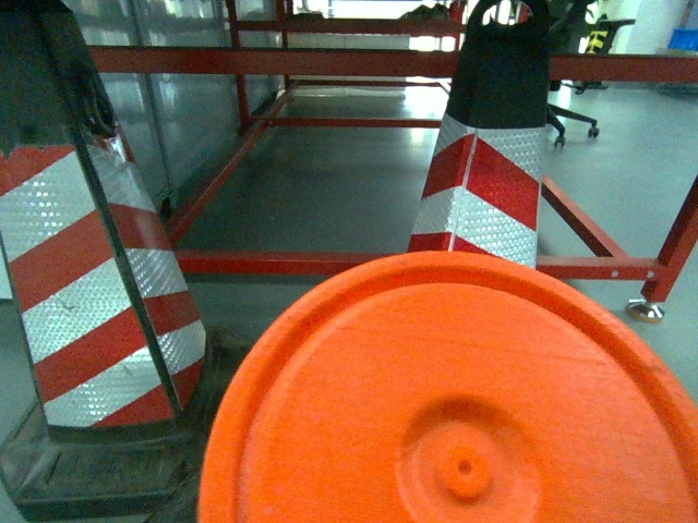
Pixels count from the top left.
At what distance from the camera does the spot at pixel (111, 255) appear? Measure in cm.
53.9 cm
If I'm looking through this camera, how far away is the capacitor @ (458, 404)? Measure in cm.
8.1 cm
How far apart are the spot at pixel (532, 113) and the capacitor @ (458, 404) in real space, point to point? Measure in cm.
55.0 cm
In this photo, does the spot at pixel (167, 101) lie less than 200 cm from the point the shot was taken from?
yes
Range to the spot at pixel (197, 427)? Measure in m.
0.695 m
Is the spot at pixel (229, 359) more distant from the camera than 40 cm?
yes
